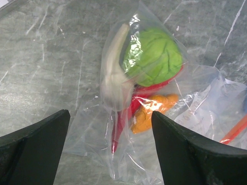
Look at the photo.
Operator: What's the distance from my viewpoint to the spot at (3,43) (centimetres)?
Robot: The camera sees the spot at (3,43) at a depth of 18.0 centimeters.
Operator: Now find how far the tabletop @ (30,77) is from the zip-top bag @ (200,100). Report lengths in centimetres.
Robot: Taking depth into account, the zip-top bag @ (200,100) and the tabletop @ (30,77) are 25.5 centimeters apart.
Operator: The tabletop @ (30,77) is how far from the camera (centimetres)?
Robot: In camera coordinates, the tabletop @ (30,77) has a depth of 20.1 centimeters.
